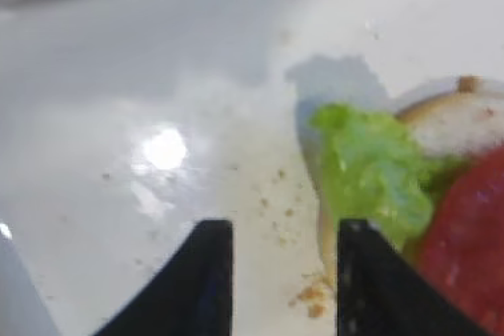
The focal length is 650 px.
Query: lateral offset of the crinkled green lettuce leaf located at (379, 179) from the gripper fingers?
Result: Right 2.5 cm.
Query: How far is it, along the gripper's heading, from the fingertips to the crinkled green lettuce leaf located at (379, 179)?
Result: 4.9 cm.
